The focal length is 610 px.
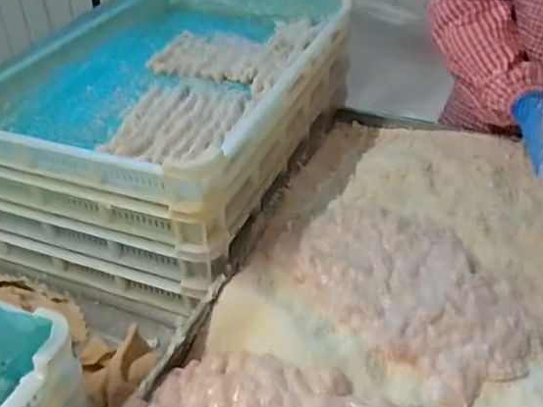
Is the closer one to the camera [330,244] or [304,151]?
[330,244]

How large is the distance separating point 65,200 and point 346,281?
1.161 feet

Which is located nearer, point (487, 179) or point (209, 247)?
point (209, 247)

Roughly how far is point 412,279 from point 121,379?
1.106 ft

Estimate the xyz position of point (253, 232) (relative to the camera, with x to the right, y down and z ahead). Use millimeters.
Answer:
(-23, 38, 789)

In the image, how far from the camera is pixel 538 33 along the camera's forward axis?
34.67 inches

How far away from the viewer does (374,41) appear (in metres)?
2.118

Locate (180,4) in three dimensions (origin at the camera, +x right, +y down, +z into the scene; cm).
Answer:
(-16.9, -37.0, 111.9)

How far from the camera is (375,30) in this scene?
209.1 cm

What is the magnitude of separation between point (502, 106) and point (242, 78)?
1.224 feet

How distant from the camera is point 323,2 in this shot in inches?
42.10

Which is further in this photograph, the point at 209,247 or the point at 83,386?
the point at 209,247

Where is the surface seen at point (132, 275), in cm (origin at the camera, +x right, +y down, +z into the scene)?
(-18.0, 9.3, 79.1)

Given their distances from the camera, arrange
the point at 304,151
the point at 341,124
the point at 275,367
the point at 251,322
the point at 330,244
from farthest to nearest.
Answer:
the point at 341,124 > the point at 304,151 > the point at 330,244 > the point at 251,322 > the point at 275,367

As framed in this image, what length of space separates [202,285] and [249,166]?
15.6 centimetres

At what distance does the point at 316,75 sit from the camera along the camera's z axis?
3.051 ft

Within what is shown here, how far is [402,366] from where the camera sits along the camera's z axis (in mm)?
617

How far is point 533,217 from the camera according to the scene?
847 mm

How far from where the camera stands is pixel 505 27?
88.8 centimetres

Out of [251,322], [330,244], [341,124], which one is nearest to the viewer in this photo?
[251,322]

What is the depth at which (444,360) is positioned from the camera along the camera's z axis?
2.022 feet

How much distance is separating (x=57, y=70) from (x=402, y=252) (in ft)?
1.881

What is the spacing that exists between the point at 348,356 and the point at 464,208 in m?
0.309
